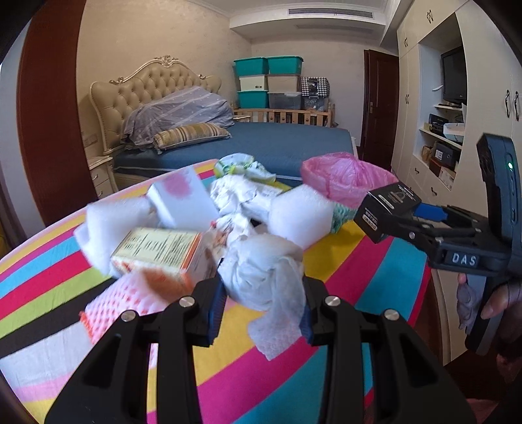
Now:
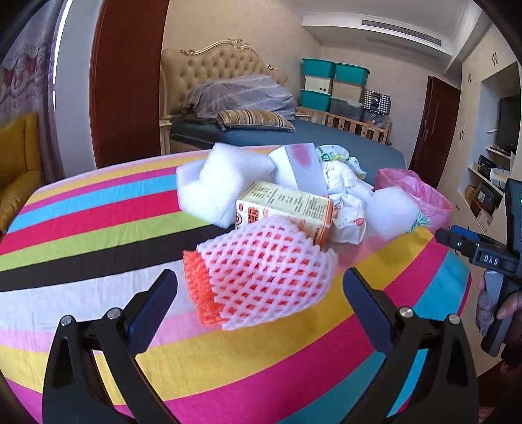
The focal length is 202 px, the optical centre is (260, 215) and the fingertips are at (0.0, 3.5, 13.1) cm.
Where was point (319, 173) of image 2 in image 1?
[204, 197]
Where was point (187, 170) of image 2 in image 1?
[81, 230]
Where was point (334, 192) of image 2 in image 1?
[226, 213]
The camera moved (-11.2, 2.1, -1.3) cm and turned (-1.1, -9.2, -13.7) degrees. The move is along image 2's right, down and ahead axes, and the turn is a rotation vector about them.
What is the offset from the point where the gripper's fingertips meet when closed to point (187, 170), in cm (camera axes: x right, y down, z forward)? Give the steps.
Match in image 1: (81, 230)
Lens distortion: too large to triangulate
Estimated depth ≈ 23.9 cm
Right of the camera ≈ -9.2 cm
Down from the camera ≈ -5.7 cm
Offset = (right, down, depth) - fingertips = (-9.2, -5.7, 23.9) - (0.0, 3.5, 13.1) = (-9.2, -9.2, 10.8) cm
Between the fingers? no
